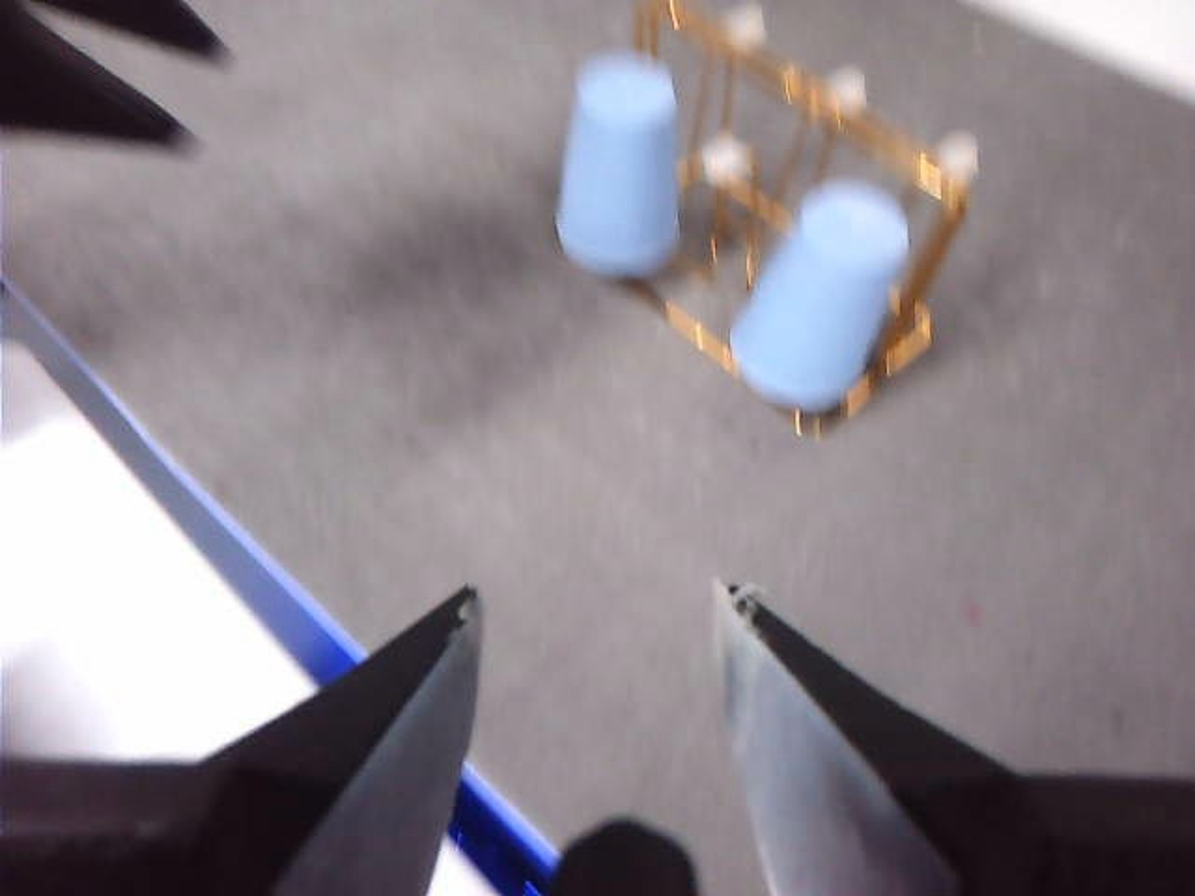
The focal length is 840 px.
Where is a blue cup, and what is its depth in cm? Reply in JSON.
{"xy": [617, 215], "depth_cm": 51.4}
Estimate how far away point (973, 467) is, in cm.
52.6
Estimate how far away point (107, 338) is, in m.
0.567
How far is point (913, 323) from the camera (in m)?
0.577
